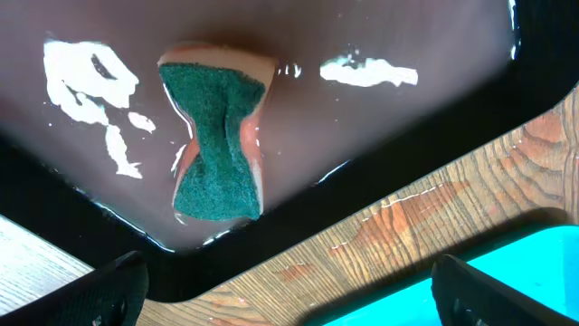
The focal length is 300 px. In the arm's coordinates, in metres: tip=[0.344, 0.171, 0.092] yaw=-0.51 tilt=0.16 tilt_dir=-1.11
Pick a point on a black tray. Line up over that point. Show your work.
Black tray: pixel (42, 204)
Where the gripper would land: (269, 139)
Offset right in the picture ≈ -0.124 m
Offset up in the picture ≈ -0.024 m
Picture right, in the arm's axes = (cos(yaw), sin(yaw)) = (cos(-0.51), sin(-0.51)) = (0.873, -0.488)
Picture up, in the arm's axes = (-sin(yaw), cos(yaw)) = (0.488, 0.873)
Move = offset right × picture right + offset up × picture up = -0.124 × (0.873, -0.488) + (-0.024) × (0.488, 0.873) = (-0.120, 0.040) m
New position = tip + move = (0.344, 0.171) + (-0.120, 0.040) = (0.224, 0.211) m
Distance to move = √((-0.120)² + 0.040²) = 0.126 m
Already lined up (within 0.02 m)? 0.126 ≥ 0.02, so no
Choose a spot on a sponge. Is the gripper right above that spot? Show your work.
Sponge: pixel (215, 93)
Where the gripper would land: (269, 139)
Offset right in the picture ≈ -0.024 m
Offset up in the picture ≈ 0.038 m
Picture right, in the arm's axes = (cos(yaw), sin(yaw)) = (cos(-0.51), sin(-0.51)) = (0.873, -0.488)
Picture up, in the arm's axes = (-sin(yaw), cos(yaw)) = (0.488, 0.873)
Move = offset right × picture right + offset up × picture up = -0.024 × (0.873, -0.488) + 0.038 × (0.488, 0.873) = (-0.002, 0.045) m
New position = tip + move = (0.344, 0.171) + (-0.002, 0.045) = (0.342, 0.216) m
Distance to move = √((-0.002)² + 0.045²) = 0.045 m
Lined up (within 0.02 m)? 0.045 ≥ 0.02, so no
